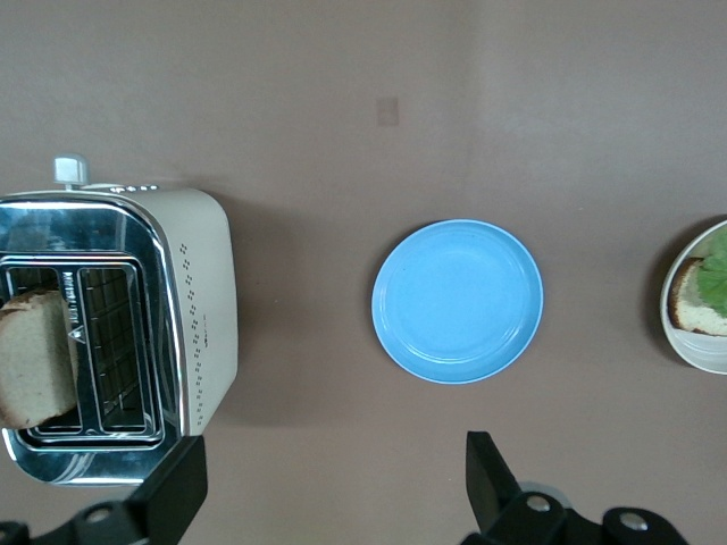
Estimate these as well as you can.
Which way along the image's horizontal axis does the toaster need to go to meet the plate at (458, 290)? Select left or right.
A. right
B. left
A
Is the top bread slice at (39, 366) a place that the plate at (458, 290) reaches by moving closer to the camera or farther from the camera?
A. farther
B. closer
B
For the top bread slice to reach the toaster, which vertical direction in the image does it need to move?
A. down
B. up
B
